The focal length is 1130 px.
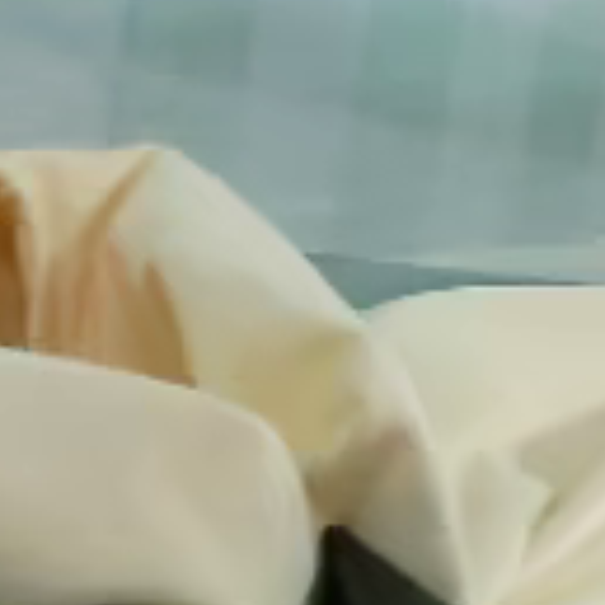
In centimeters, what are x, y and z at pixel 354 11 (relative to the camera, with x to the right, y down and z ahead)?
(1.4, -8.0, 31.8)

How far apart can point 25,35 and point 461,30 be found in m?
0.144

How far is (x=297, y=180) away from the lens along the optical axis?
0.315 meters

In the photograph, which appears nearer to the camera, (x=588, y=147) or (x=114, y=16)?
(x=114, y=16)

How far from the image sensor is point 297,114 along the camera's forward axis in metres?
0.311

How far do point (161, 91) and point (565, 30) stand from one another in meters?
0.159

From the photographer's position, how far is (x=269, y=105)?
0.304 meters

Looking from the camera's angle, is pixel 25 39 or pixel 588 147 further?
pixel 588 147

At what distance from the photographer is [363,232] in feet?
1.101

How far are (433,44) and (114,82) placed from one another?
110 millimetres

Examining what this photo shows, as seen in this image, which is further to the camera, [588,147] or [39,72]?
[588,147]

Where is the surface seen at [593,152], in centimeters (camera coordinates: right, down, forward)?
(10.2, -5.3, 40.2)

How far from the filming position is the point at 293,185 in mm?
314

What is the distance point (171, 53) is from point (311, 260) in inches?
2.90

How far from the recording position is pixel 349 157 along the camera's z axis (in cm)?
32.6

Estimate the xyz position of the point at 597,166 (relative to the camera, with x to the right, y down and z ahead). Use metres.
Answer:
(0.105, -0.048, 0.405)

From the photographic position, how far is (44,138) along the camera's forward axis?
26.2 cm

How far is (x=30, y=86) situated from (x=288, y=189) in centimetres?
8.2

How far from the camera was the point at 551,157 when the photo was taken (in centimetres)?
38.7

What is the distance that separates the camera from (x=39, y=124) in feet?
0.856

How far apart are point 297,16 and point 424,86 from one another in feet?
0.173
